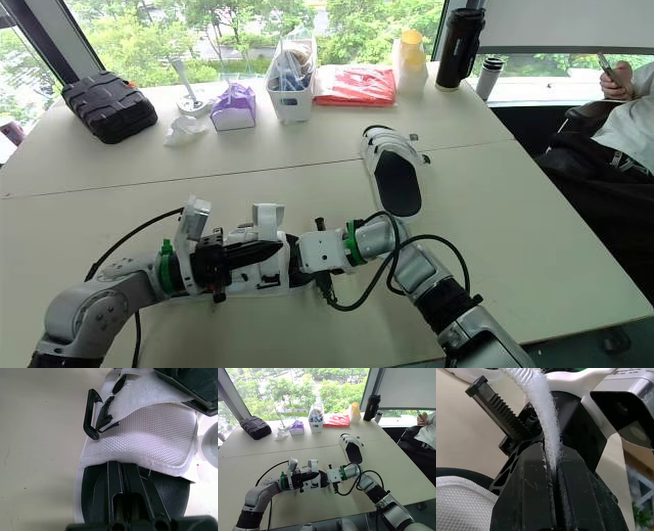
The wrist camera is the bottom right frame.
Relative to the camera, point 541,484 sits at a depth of 68 mm.
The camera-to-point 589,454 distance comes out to 159 mm.
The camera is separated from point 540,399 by 77 mm.
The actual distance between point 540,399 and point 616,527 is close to 40 mm.
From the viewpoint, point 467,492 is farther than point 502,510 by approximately 57 mm.
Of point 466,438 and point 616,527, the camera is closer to point 616,527.
